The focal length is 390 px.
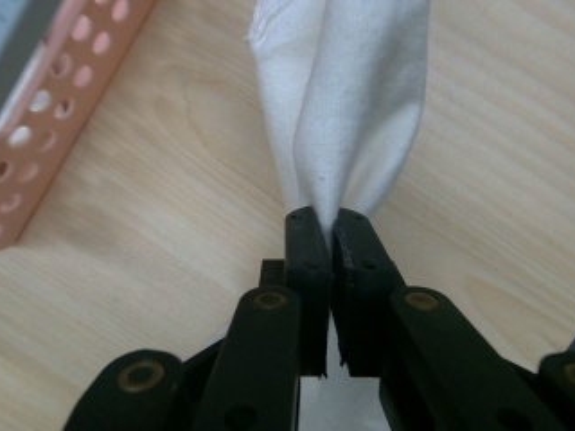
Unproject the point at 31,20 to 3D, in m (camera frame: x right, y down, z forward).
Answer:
(-0.065, -0.049, 0.098)

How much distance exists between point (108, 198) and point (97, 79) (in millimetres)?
52

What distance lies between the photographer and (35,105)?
13.6 centimetres

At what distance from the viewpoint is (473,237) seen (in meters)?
0.177

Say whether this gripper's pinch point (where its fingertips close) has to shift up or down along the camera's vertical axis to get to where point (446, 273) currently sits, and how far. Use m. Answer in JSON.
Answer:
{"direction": "down", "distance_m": 0.020}

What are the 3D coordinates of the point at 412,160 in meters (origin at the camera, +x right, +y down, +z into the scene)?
(0.056, -0.025, 0.175)

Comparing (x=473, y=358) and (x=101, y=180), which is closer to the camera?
(x=473, y=358)

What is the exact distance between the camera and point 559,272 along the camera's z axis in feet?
0.582

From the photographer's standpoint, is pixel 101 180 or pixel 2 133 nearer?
pixel 2 133

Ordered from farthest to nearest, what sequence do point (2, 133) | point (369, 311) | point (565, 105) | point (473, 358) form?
point (565, 105)
point (2, 133)
point (369, 311)
point (473, 358)

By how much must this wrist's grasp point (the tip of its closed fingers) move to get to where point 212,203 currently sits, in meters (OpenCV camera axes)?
(-0.043, -0.012, 0.067)

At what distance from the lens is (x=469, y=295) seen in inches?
7.04

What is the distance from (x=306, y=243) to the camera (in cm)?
8.9

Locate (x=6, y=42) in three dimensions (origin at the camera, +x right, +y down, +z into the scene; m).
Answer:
(-0.069, -0.043, 0.095)

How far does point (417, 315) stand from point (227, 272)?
0.125m

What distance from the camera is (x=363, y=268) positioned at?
0.077 meters

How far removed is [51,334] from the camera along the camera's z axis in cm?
18.7

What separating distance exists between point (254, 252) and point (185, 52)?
95 millimetres

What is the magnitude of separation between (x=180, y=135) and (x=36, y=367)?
0.132 metres

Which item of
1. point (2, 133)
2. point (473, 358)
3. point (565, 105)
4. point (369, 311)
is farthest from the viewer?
point (565, 105)

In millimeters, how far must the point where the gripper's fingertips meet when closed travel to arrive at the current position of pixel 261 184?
72

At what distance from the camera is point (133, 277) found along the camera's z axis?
183mm

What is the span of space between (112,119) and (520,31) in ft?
0.611

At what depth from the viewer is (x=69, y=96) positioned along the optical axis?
151 millimetres

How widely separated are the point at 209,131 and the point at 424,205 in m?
0.103

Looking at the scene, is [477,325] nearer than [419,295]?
No

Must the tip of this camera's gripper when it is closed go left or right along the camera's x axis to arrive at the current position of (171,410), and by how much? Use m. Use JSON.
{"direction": "left", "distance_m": 0.024}
